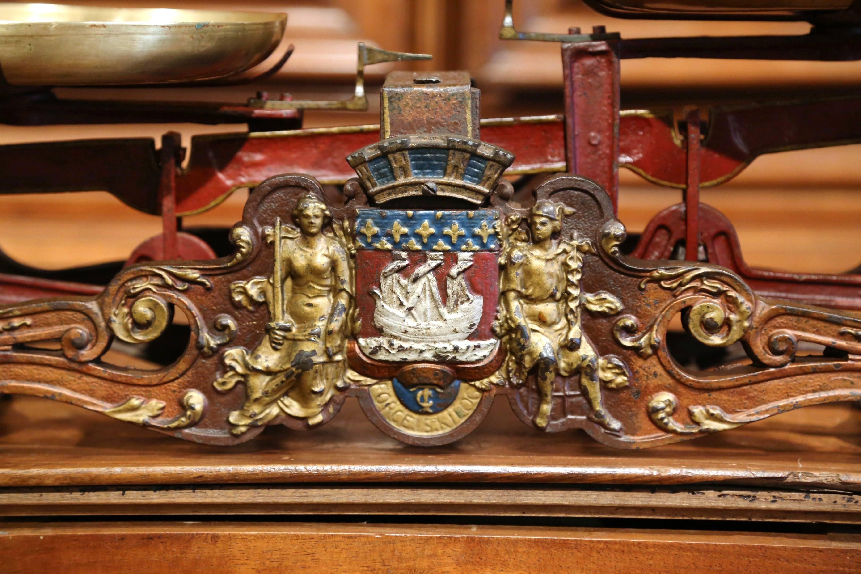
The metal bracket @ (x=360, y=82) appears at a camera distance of 64.9 centimetres.
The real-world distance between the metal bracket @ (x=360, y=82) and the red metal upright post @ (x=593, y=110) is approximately 10.7 centimetres.
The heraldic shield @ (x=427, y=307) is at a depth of 57.7 centimetres.
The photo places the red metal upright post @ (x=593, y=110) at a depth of 63.6 centimetres.
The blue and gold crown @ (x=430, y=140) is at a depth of 56.0 centimetres.
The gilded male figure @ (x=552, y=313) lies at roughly 58.3 centimetres from the camera.
